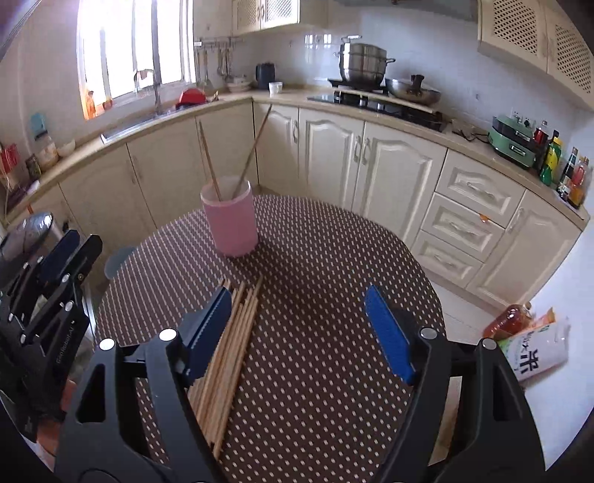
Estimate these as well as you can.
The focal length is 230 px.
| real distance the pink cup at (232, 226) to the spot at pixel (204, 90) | 68 inches |
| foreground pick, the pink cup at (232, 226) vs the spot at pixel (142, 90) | The pink cup at (232, 226) |
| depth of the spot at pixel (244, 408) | 8 inches |
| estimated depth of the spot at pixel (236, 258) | 14 inches |
